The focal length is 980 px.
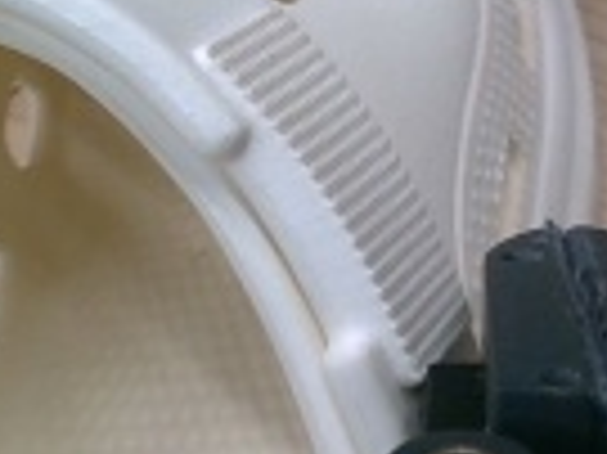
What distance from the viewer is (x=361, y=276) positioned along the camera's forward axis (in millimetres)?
88

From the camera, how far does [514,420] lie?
7.5 cm

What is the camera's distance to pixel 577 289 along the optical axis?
9.0 cm

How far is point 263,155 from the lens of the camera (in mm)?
88

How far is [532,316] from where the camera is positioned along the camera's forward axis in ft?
0.281

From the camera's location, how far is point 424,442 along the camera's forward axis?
0.073 m

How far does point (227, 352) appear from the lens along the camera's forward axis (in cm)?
18.8

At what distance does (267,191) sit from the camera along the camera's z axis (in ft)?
0.289

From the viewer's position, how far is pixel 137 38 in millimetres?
86
